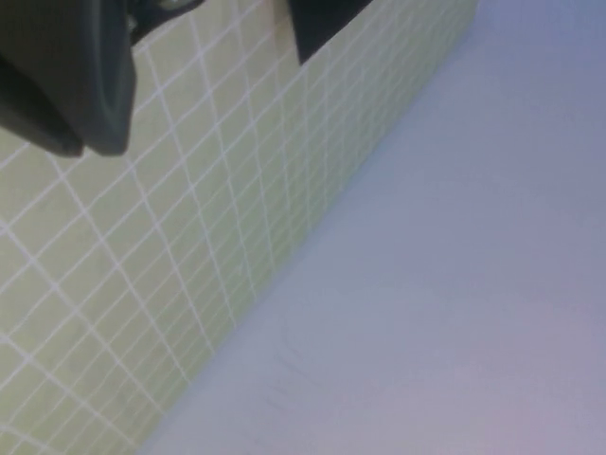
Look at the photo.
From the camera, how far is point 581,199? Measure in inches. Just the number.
33.9
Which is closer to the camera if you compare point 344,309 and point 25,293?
point 25,293
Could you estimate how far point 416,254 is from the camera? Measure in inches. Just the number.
32.1
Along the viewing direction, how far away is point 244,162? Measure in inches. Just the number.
23.1
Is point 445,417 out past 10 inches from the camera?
yes
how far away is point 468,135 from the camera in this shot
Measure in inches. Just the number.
37.6
